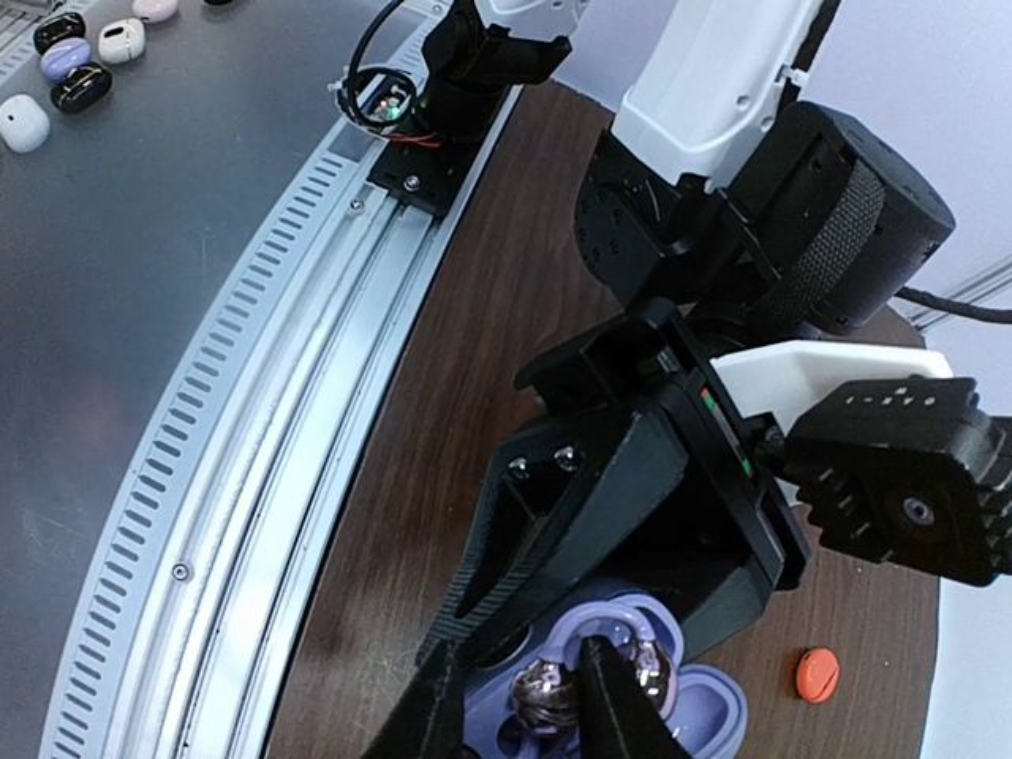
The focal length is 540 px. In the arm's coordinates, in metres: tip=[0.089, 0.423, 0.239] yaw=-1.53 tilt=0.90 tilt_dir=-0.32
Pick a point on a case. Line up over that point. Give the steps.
Case: pixel (712, 712)
Going straight down, the gripper lands at: (513, 661)
Gap right in the image ≈ 0.037 m
Gap up in the image ≈ -0.015 m
Image right, in the arm's axes = (cos(yaw), sin(yaw)) = (cos(-1.53), sin(-1.53)) = (0.041, -0.999)
Image up, in the arm's axes = (-sin(yaw), cos(yaw)) = (0.999, 0.041)
Move = gap right * image right + gap up * image up = 0.037 * (0.041, -0.999) + (-0.015) * (0.999, 0.041) = (-0.013, -0.038) m
Goal = tip + move = (0.089, 0.423) + (-0.013, -0.038) = (0.076, 0.385) m
Distance to move = sqrt((-0.013)^2 + (-0.038)^2) = 0.040 m
Lined up to begin with (within 0.02 m)? 0.040 >= 0.02, so no
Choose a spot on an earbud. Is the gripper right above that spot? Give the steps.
Earbud: pixel (546, 696)
Going straight down, the gripper lands at: (513, 661)
Gap right in the image ≈ 0.005 m
Gap up in the image ≈ -0.007 m
Image right, in the arm's axes = (cos(yaw), sin(yaw)) = (cos(-1.53), sin(-1.53)) = (0.041, -0.999)
Image up, in the arm's axes = (-sin(yaw), cos(yaw)) = (0.999, 0.041)
Move = gap right * image right + gap up * image up = 0.005 * (0.041, -0.999) + (-0.007) * (0.999, 0.041) = (-0.007, -0.005) m
Goal = tip + move = (0.089, 0.423) + (-0.007, -0.005) = (0.082, 0.418) m
Distance to move = sqrt((-0.007)^2 + (-0.005)^2) = 0.009 m
Lined up (within 0.02 m)? 0.009 < 0.02, so yes
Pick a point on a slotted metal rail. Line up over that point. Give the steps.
Slotted metal rail: pixel (237, 396)
Going straight down, the gripper lands at: (513, 661)
Gap right in the image ≈ -0.089 m
Gap up in the image ≈ 0.124 m
Image right, in the arm's axes = (cos(yaw), sin(yaw)) = (cos(-1.53), sin(-1.53)) = (0.041, -0.999)
Image up, in the arm's axes = (-sin(yaw), cos(yaw)) = (0.999, 0.041)
Move = gap right * image right + gap up * image up = -0.089 * (0.041, -0.999) + 0.124 * (0.999, 0.041) = (0.120, 0.094) m
Goal = tip + move = (0.089, 0.423) + (0.120, 0.094) = (0.209, 0.517) m
Distance to move = sqrt(0.120^2 + 0.094^2) = 0.152 m
Lined up to begin with (within 0.02 m)? 0.152 >= 0.02, so no
